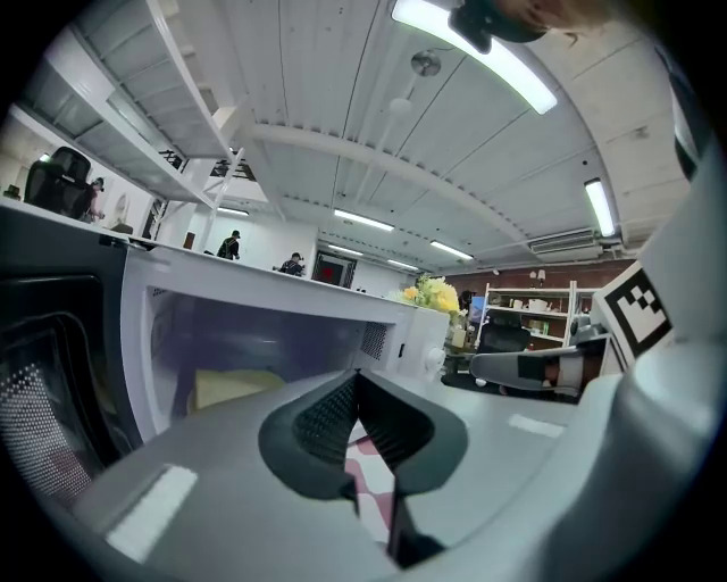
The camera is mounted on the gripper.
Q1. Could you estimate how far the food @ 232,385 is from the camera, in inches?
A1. 7.2 in

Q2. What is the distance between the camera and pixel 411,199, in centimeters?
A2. 281.2 cm

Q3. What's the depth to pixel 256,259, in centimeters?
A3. 378.6 cm

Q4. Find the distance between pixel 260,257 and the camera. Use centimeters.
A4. 380.6 cm

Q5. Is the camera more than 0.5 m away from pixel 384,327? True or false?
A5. false

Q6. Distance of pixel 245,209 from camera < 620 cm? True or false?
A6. true

